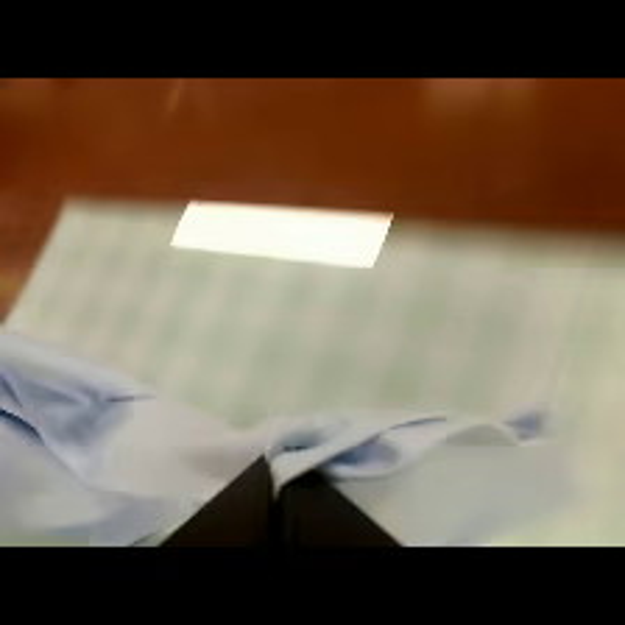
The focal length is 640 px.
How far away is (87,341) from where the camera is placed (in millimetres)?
814

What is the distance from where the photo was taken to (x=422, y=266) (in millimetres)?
712

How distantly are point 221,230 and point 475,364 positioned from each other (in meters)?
0.35

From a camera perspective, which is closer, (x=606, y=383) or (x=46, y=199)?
(x=606, y=383)

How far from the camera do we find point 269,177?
77.8 cm

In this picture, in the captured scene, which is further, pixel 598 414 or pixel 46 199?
pixel 46 199

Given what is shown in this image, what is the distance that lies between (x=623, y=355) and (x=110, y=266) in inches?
23.92

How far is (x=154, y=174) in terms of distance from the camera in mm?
819

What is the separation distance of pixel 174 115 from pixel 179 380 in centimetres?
32.6

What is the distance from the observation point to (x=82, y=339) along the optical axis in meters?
0.82

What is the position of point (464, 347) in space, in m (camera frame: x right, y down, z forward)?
(0.199, 0.000, 0.657)

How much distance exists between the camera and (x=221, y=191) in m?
0.80

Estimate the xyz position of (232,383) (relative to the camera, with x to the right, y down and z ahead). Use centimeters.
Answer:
(-4.5, 4.2, 74.3)

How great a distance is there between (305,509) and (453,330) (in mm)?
551

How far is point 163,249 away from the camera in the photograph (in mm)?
824

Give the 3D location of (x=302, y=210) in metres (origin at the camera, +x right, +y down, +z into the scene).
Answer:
(0.038, -0.166, 0.774)

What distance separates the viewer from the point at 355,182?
0.75m

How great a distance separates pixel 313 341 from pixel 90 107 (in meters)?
0.41

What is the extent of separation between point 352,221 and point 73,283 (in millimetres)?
385

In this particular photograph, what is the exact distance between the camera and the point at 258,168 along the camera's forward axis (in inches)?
30.68

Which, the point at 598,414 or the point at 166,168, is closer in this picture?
the point at 598,414
